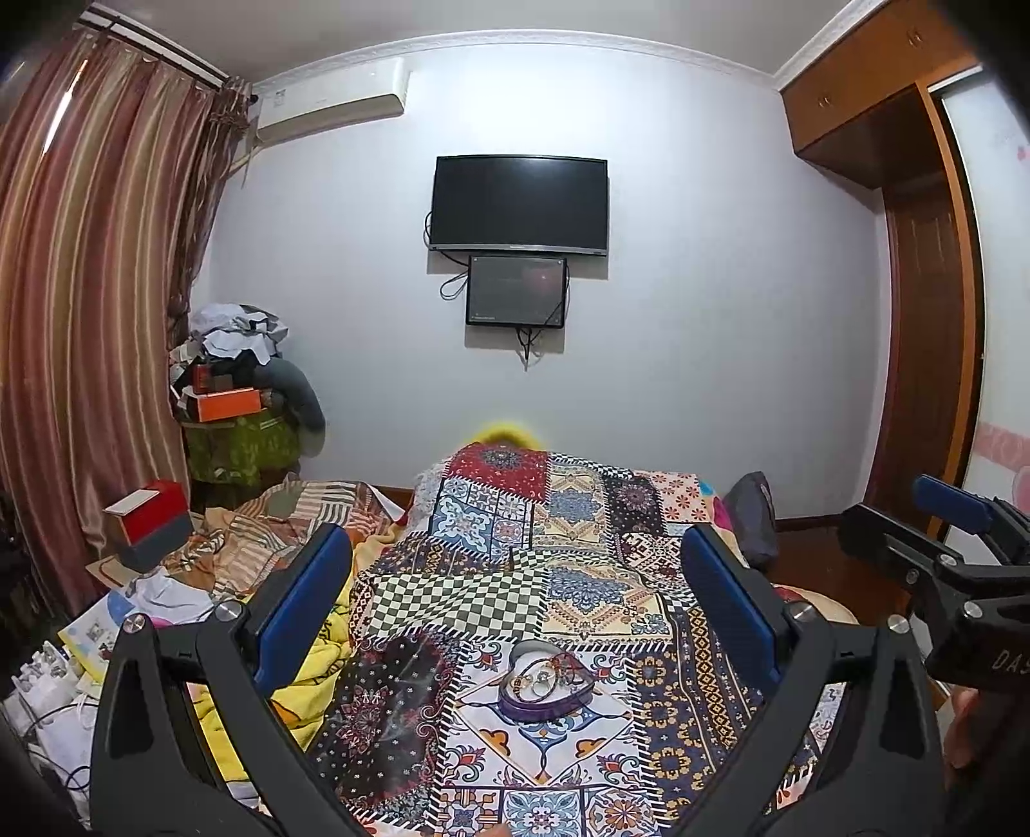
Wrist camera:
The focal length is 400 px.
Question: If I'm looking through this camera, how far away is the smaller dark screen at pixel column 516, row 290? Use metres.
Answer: 1.528

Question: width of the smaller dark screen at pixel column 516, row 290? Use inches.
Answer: 15.3

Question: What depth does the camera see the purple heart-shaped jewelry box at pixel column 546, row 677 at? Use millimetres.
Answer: 353

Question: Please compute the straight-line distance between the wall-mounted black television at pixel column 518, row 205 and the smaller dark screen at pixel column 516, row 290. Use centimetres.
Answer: 36.4

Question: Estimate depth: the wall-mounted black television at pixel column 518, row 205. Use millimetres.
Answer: 1454

